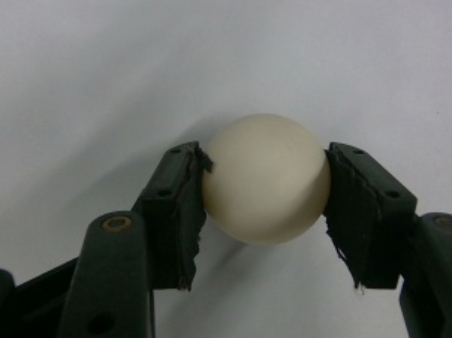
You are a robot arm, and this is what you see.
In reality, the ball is 33 millimetres wide.
